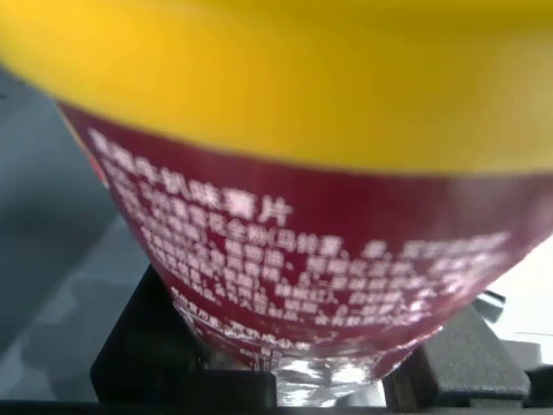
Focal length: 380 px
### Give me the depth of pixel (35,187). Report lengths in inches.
11.8

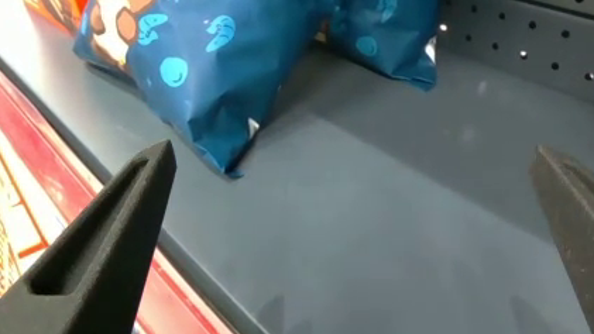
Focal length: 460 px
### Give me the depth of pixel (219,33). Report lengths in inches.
11.0

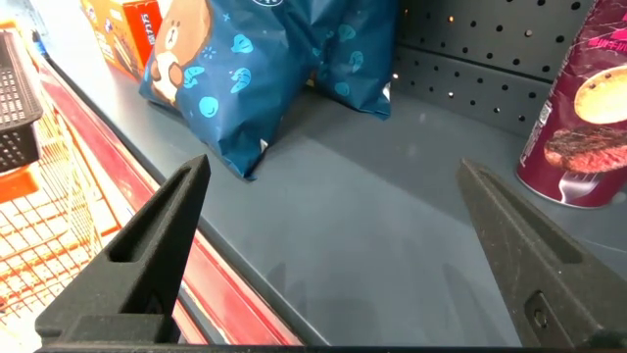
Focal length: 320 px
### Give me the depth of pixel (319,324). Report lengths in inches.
7.2

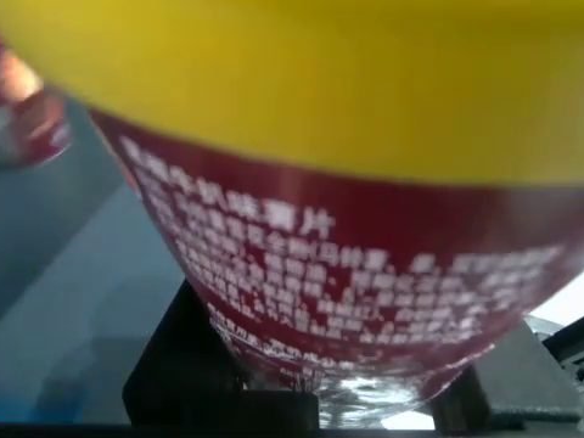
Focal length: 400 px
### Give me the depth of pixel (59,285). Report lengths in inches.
11.7

